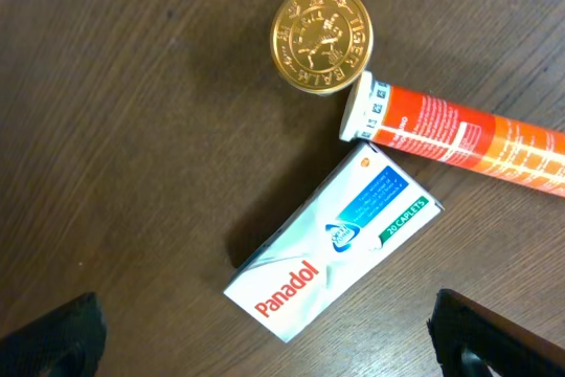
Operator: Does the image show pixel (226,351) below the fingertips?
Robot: yes
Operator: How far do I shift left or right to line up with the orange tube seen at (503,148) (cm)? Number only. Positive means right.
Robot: 10.6
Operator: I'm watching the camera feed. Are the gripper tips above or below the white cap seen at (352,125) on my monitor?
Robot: below
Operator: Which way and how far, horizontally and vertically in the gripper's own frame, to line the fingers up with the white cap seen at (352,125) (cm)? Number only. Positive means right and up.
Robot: [3.9, 2.9]
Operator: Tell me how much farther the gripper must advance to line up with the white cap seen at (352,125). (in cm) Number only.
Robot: 8.6
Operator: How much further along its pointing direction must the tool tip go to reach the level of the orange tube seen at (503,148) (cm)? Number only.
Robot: 7.4
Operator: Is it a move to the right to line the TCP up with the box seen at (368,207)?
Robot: yes
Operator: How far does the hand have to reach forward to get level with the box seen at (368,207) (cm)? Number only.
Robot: 8.0
